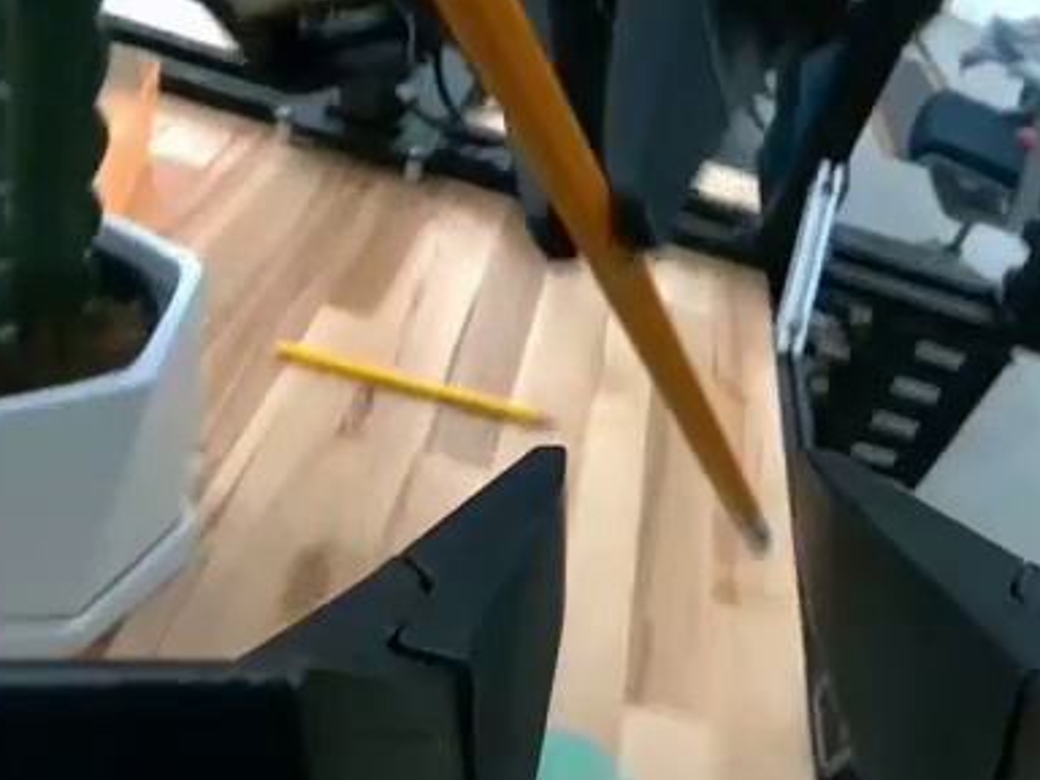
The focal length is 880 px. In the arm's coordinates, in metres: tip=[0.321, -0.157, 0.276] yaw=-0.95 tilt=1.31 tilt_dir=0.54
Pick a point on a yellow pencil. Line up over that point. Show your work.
Yellow pencil: at (478, 402)
Spot straight below the gripper: below the image
Gap right in the image ≈ -0.019 m
Gap up in the image ≈ 0.334 m
Image right, in the arm's axes = (cos(yaw), sin(yaw)) = (cos(-0.95), sin(-0.95)) = (0.582, -0.813)
Image up, in the arm's axes = (-sin(yaw), cos(yaw)) = (0.813, 0.582)
Move = gap right × image right + gap up × image up = -0.019 × (0.582, -0.813) + 0.334 × (0.813, 0.582) = (0.260, 0.210) m
Goal = tip + move = (0.321, -0.157) + (0.260, 0.210) = (0.581, 0.053) m
Distance to move = √(0.260² + 0.210²) = 0.334 m
Already lined up (within 0.02 m)? 0.334 ≥ 0.02, so no
